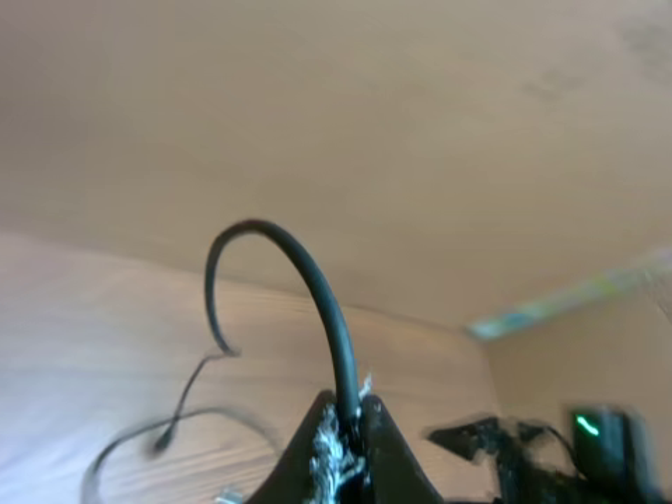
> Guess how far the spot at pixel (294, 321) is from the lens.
80.4 centimeters
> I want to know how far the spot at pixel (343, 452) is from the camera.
7.8 centimeters
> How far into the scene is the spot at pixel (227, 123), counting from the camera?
47.7 centimeters
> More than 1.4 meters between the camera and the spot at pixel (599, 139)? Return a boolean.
false
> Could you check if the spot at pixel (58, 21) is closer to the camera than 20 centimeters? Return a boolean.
false
